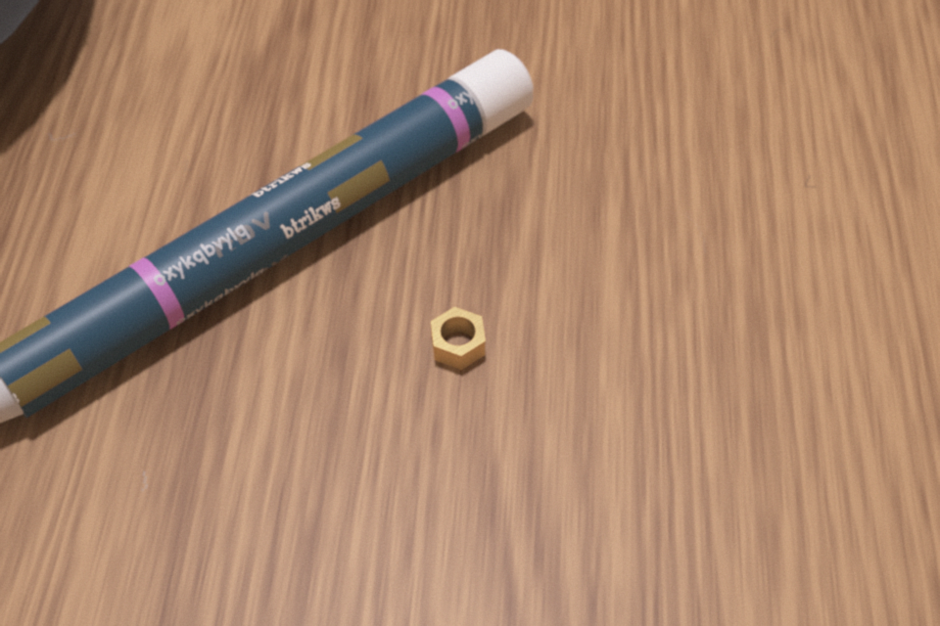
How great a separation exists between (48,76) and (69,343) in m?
0.09

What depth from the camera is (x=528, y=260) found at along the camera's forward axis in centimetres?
24.3

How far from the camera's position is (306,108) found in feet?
0.88

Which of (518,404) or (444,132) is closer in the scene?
(518,404)

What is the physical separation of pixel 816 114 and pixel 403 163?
0.09 metres

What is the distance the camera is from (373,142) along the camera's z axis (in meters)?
0.24

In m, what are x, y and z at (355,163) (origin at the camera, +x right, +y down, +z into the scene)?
(-0.022, -0.029, 0.240)

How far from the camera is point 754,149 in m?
0.26

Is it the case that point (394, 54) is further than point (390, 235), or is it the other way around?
point (394, 54)

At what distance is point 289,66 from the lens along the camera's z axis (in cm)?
27.5

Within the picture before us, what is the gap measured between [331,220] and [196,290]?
3.0 centimetres

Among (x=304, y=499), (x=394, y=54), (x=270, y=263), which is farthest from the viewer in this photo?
(x=394, y=54)

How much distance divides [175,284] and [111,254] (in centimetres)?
2.7

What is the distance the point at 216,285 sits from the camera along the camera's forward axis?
0.23 meters

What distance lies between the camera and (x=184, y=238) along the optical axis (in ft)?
0.75

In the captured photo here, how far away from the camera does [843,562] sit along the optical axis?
206 millimetres

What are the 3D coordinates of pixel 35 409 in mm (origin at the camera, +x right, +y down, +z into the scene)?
(-77, 17, 217)
